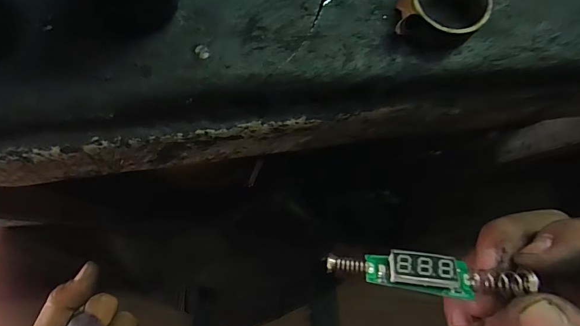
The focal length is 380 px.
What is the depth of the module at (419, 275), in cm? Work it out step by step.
Endpoints: (327, 256), (537, 292)
Real span ≈ 7.9 cm
Span in pixels = √((537 − 327)² + (292 − 256)²) = 213 px
Distance = focal length × real span ÷ span in pixels = 380 × 7.9 ÷ 213 = 14.1 cm
